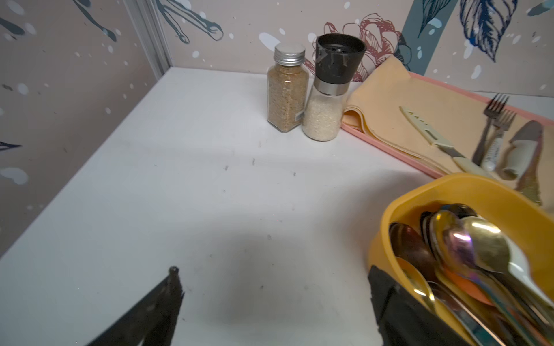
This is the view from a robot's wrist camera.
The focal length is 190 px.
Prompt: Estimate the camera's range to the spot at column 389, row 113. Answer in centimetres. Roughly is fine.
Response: 36 centimetres

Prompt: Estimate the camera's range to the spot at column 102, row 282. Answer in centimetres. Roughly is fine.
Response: 19 centimetres

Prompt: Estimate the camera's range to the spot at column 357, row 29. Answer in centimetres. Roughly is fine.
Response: 42 centimetres

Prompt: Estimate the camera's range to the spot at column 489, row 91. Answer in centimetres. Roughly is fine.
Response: 46 centimetres

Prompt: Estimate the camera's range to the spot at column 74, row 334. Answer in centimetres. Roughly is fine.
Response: 17 centimetres

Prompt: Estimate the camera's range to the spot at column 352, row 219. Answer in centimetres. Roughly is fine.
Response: 24 centimetres

